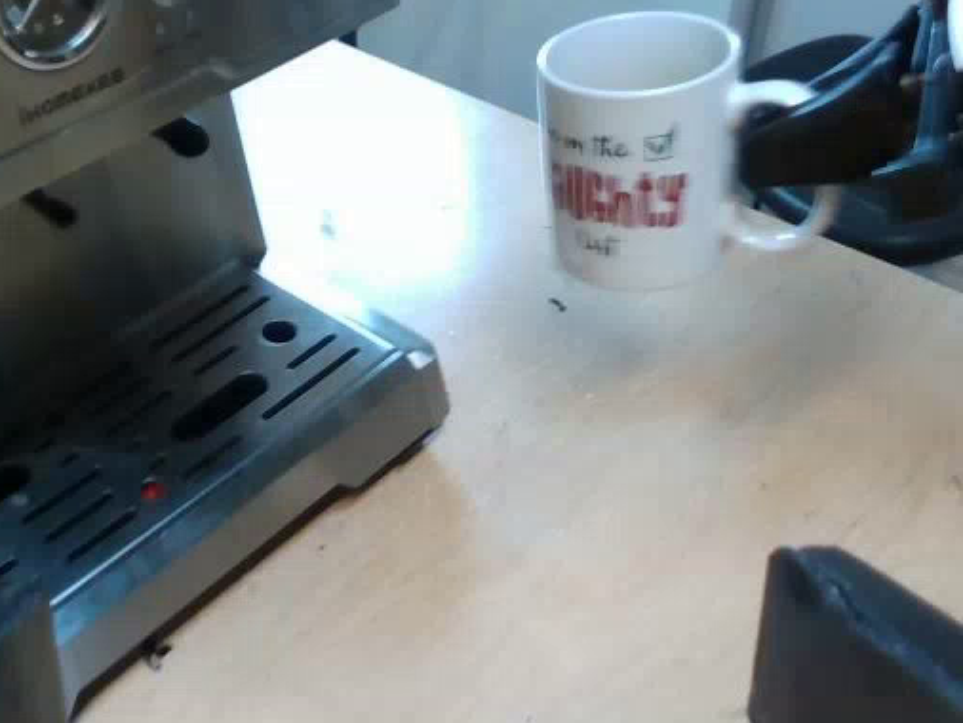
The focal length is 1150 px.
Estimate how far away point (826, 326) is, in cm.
65.5
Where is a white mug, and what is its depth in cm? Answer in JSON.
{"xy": [644, 96], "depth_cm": 43.5}
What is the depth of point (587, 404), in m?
0.610
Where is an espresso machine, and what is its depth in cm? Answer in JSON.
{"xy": [31, 366], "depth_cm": 53.1}
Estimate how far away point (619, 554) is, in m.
0.535
